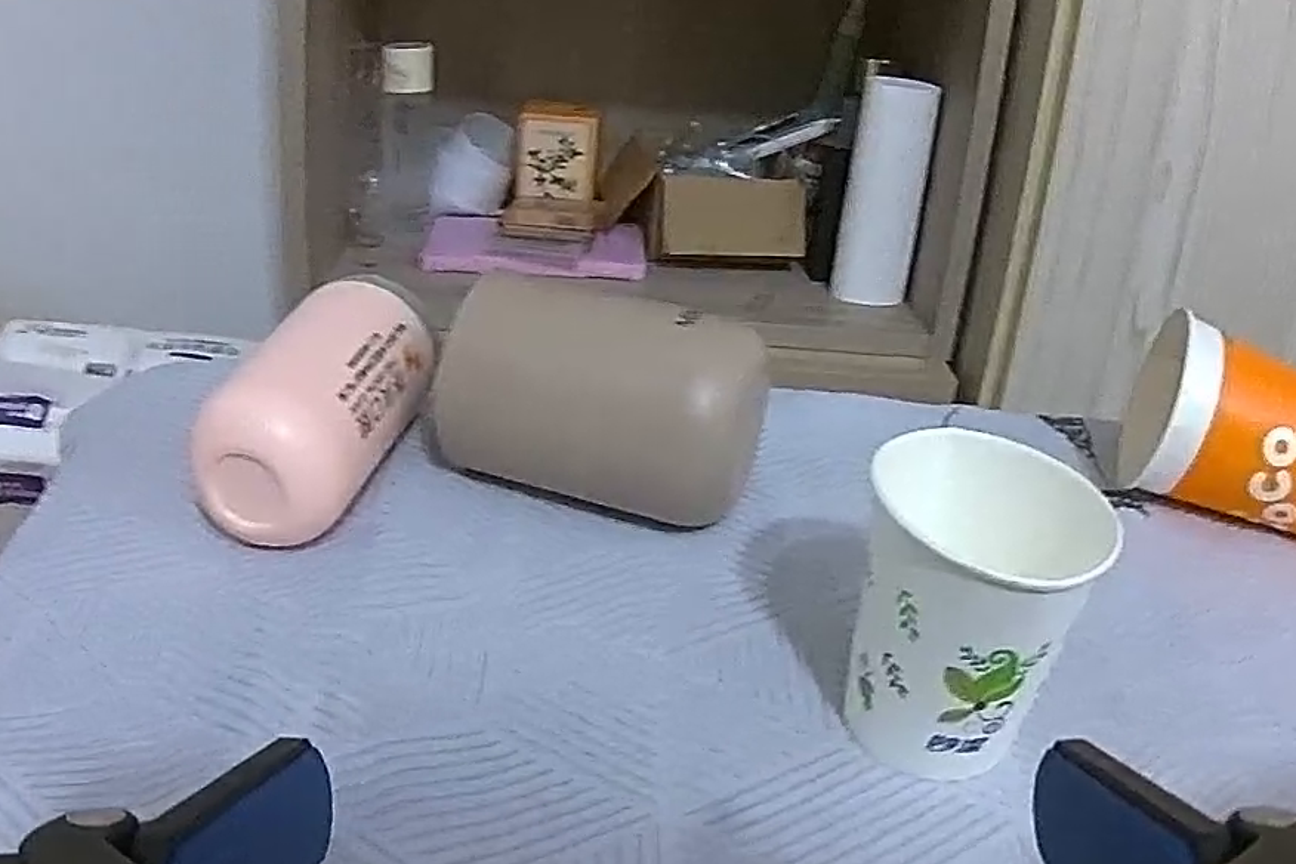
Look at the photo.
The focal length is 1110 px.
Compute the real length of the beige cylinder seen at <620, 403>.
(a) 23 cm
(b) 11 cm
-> b
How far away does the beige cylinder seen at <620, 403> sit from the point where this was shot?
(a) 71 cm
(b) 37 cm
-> b
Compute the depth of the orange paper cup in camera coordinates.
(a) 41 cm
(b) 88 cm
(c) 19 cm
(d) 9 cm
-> a
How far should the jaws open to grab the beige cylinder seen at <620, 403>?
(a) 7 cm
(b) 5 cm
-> a
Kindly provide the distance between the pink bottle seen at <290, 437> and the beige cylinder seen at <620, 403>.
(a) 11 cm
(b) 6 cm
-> a
